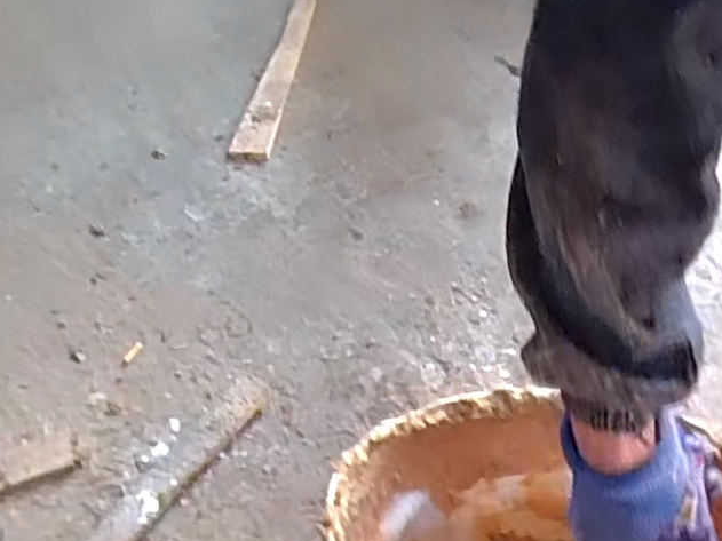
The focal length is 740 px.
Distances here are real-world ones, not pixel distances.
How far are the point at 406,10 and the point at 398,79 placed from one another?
0.258 m

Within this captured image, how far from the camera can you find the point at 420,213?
1.138 meters

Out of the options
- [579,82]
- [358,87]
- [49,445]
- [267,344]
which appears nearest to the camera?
[579,82]

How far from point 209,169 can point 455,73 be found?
49.1cm

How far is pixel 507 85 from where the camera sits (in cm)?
133.6

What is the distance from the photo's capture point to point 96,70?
142.6cm

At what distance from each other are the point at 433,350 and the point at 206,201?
1.474ft

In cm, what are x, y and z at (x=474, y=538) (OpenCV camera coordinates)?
(9.6, 22.7, 62.9)

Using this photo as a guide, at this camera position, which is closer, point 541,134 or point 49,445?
point 541,134

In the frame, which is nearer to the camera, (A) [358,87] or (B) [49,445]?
(B) [49,445]

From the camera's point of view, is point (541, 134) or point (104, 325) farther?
point (104, 325)

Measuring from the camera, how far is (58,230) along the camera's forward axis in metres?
1.143

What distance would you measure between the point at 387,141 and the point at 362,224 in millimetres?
204

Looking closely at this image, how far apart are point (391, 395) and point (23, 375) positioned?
48.4 centimetres

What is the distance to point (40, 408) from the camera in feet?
3.043

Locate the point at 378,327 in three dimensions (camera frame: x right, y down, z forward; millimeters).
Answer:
(23, 77, 1003)

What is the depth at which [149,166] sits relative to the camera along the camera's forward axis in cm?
122.7

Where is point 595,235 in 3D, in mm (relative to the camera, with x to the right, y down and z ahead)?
(106, -16, 335)

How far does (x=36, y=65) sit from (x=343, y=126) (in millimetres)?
678

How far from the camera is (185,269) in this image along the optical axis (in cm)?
108.8

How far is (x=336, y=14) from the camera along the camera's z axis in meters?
1.498

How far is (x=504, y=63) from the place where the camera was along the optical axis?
136.4 cm

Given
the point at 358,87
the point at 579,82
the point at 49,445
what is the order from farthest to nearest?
the point at 358,87
the point at 49,445
the point at 579,82
